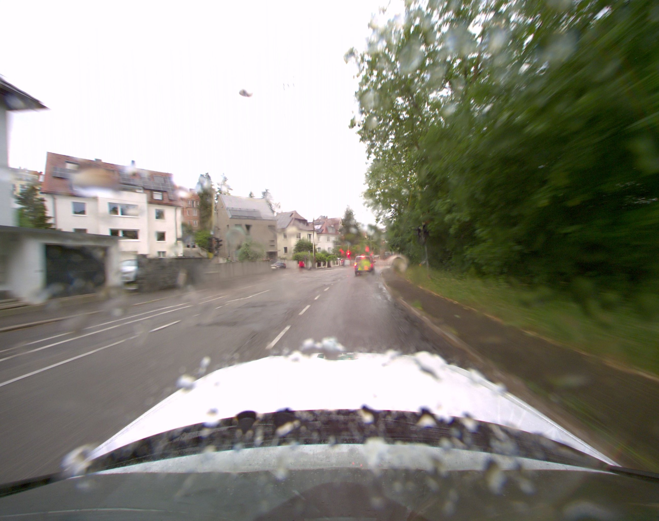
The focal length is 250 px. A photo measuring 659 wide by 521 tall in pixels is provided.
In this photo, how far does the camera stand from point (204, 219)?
65393mm

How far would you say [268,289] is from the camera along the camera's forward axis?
13516mm

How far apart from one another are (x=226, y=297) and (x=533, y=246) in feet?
37.4

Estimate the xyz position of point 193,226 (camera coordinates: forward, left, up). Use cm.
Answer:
(6742, 3853, 867)

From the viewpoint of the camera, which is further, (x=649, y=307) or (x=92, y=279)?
(x=92, y=279)

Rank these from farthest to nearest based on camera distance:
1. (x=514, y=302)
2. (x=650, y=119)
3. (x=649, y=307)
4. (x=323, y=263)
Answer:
(x=323, y=263), (x=514, y=302), (x=649, y=307), (x=650, y=119)

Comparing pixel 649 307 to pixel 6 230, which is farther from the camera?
pixel 6 230

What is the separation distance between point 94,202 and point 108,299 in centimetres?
2828

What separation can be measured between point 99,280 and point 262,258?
97.5 ft

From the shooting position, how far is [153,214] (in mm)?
33441

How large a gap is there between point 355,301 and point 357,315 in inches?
92.0

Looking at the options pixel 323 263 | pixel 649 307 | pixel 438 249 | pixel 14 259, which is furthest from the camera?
pixel 323 263

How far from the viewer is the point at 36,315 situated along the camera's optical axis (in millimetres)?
7402

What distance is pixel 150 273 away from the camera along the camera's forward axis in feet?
41.7

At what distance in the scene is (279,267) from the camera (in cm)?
3559

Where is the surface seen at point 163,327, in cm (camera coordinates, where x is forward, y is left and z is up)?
(605, 419, -165)

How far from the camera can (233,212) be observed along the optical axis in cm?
3986

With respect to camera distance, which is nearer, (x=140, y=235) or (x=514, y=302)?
(x=514, y=302)

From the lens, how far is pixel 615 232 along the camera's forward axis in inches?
166

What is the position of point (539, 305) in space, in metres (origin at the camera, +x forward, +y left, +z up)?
(5.74, -4.78, -1.07)

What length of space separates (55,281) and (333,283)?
42.3ft

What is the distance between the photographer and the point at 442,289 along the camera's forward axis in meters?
9.48

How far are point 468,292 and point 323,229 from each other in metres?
63.6
